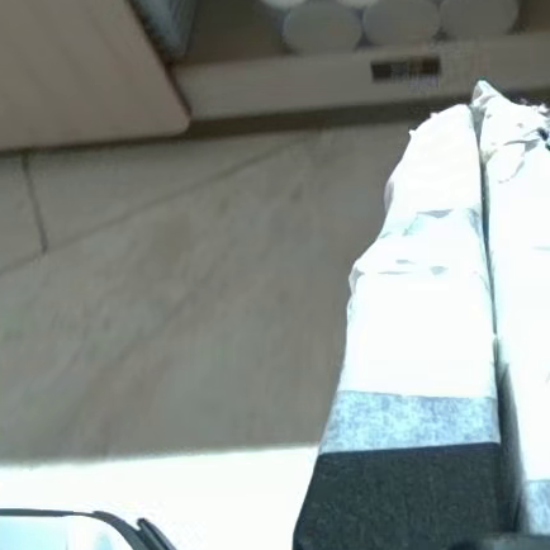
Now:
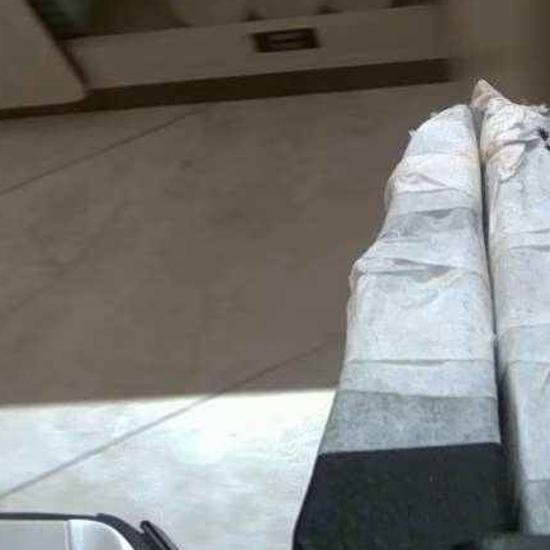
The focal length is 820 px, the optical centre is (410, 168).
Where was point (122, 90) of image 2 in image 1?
[226, 120]
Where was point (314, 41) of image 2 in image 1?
[437, 69]
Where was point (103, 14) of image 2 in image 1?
[194, 41]
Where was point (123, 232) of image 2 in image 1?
[234, 270]
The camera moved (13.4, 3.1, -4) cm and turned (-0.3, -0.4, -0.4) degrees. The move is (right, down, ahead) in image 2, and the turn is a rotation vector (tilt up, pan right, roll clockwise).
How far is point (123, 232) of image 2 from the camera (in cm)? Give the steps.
Same point in image 1: (234, 270)
Lens distortion: small
With the camera's turn undone = (234, 270) rotated by (0.3, 0.4, 0.4) degrees = (239, 264)
Disparity in x = 239 - 123 = 116 px
Pixels from centre = 239 - 410 = -171 px
Depth = (focal length * move right - pixels from centre * move ahead) / disparity = (820 * 13.4 - (-171) * (-4)) / 116 = (10988 - 684) / 116 = 10304 / 116 = 88.8 cm
